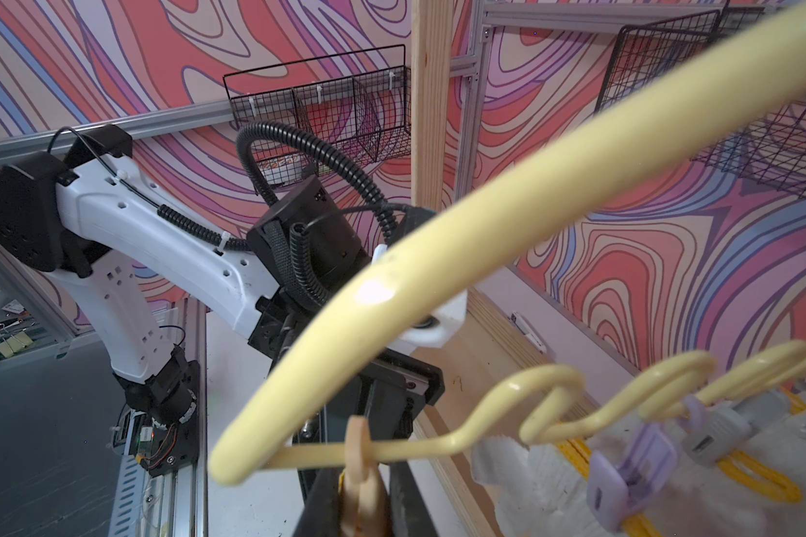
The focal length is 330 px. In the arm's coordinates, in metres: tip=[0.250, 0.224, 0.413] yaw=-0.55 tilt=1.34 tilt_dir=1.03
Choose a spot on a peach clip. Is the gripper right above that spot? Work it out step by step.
Peach clip: pixel (361, 504)
Where the gripper would land: (370, 476)
Gap right in the image ≈ -0.002 m
Gap up in the image ≈ -0.013 m
Image right, in the arm's axes = (cos(yaw), sin(yaw)) = (cos(-0.55), sin(-0.55)) = (0.853, -0.523)
Image up, in the arm's axes = (-sin(yaw), cos(yaw)) = (0.523, 0.853)
Move = gap right * image right + gap up * image up = -0.002 * (0.853, -0.523) + (-0.013) * (0.523, 0.853) = (-0.009, -0.010) m
Goal = tip + move = (0.250, 0.224) + (-0.009, -0.010) = (0.241, 0.214) m
Length of the move = sqrt((-0.009)^2 + (-0.010)^2) = 0.013 m
Lined up (within 0.02 m)? 0.013 < 0.02, so yes
